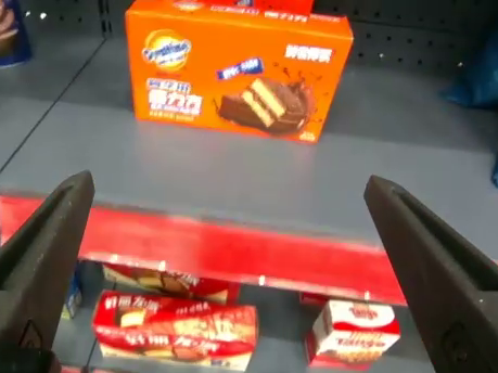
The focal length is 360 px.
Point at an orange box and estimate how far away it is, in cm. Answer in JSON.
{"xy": [235, 65], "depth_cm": 28.8}
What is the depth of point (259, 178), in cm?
29.9
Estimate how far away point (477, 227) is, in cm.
28.0
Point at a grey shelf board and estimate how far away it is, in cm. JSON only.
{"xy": [279, 184], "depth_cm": 29.6}
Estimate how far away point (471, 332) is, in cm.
7.5
